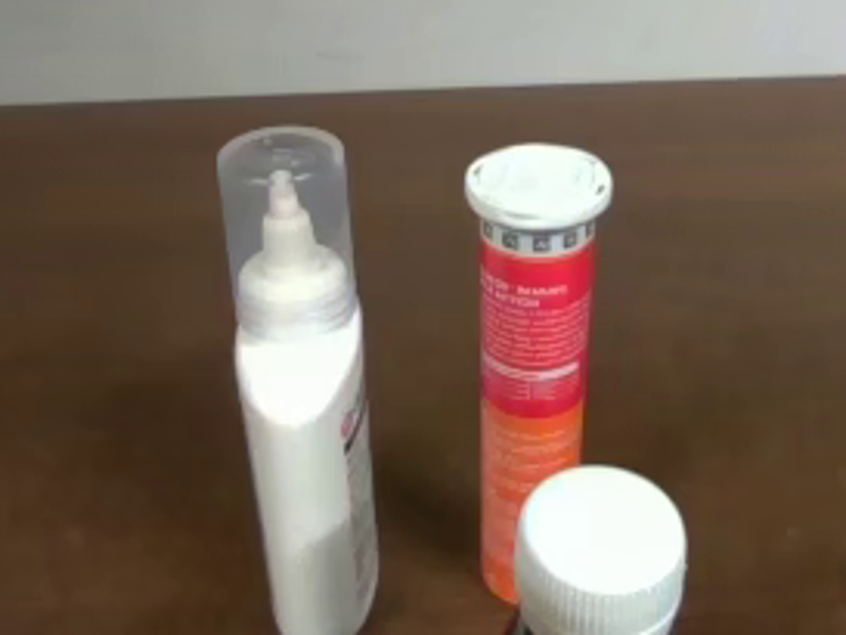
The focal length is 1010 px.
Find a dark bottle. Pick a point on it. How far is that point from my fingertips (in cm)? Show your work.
Where the fingertips would meet: pixel (432, 572), depth ≈ 9.5 cm
Dark bottle: pixel (602, 537), depth ≈ 17.6 cm
Forward = object depth - fingertip depth = 17.6 - 9.5 = 8.1 cm
Right of the fingertips ≈ 2.9 cm
Down from the fingertips ≈ 2.3 cm
Total distance = sqrt(forward^2 + right^2 + down^2) = sqrt(8.1^2 + 2.9^2 + 2.3^2) = 8.9 cm
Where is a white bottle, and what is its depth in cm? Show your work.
Location: (299, 342)
Opposite edges: (246, 415), (363, 407)
Apparent span = sqrt((363 - 246)^2 + (415 - 407)^2) = 117 px
Physical span ≈ 2.9 cm
Distance from the camera = focal length * physical span / apparent span = 1010 * 2.9 / 117 = 25.0 cm
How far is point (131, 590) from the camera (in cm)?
30.6
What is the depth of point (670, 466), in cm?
34.5
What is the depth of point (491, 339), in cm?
25.4
